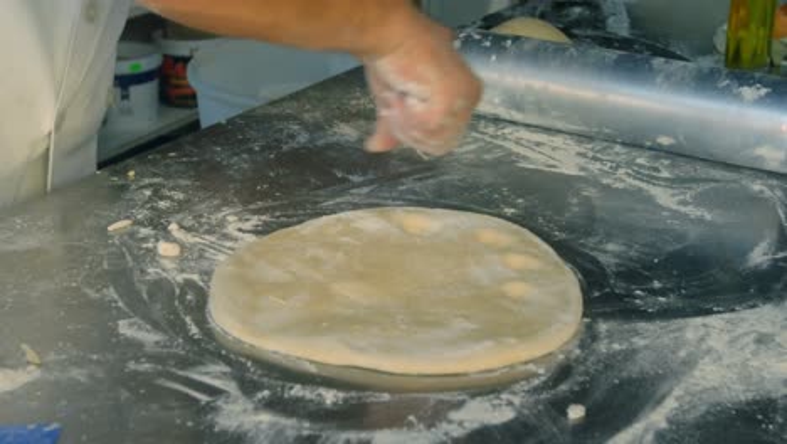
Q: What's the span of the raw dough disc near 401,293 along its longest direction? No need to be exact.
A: 1 ft
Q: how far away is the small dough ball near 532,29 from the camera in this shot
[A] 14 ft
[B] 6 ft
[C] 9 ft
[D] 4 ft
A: B
